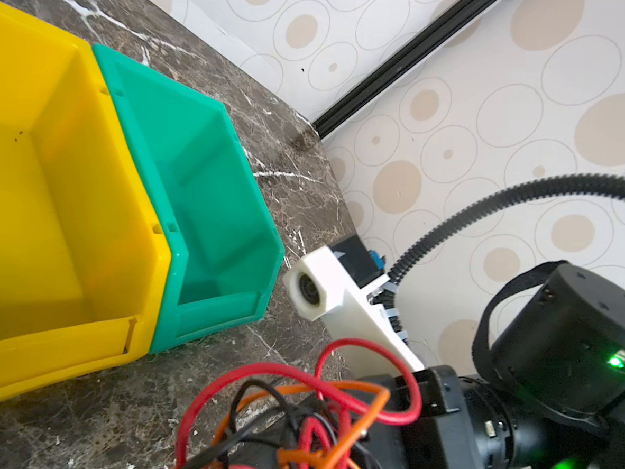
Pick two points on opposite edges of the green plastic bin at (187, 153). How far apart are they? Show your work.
Actual size ≈ 18.4 cm
Edge pixels: (176, 82), (222, 328)
Apparent size = √((222 − 176)² + (328 − 82)²) = 250 px
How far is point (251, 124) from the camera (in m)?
0.53
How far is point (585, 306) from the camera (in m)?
0.16
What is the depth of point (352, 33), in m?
0.65
